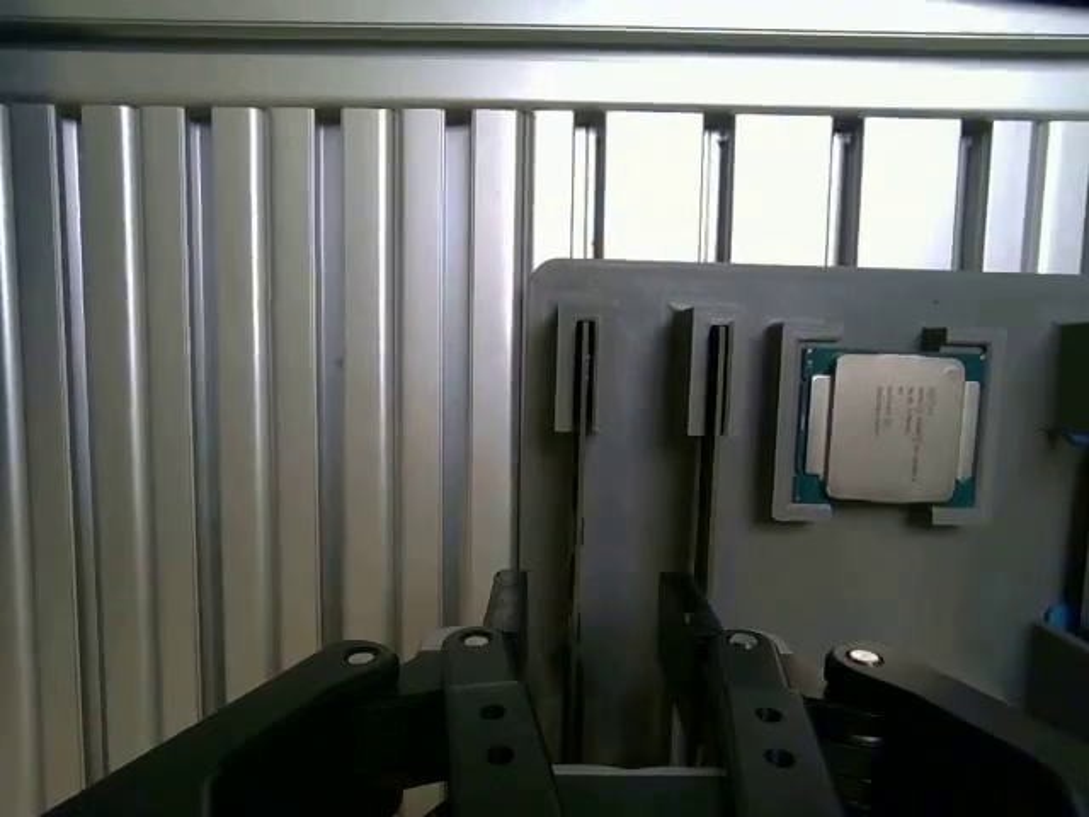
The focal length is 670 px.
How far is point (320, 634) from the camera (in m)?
0.216
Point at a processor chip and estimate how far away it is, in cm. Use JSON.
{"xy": [897, 404], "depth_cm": 18.9}
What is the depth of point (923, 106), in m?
0.203
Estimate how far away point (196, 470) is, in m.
0.215
